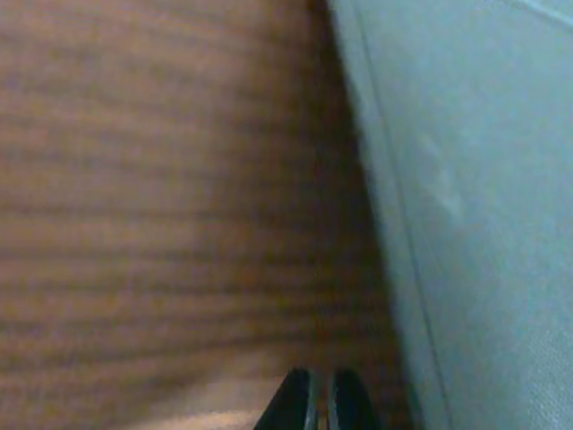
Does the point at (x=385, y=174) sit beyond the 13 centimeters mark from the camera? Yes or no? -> no
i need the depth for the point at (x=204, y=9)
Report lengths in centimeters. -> ~10.3 centimeters
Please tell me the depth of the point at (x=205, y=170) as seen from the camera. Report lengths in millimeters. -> ~106 millimeters
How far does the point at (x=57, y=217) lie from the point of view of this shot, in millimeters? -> ~92 millimeters
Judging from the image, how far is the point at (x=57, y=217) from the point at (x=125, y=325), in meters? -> ~0.023 meters
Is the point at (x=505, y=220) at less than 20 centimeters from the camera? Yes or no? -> yes
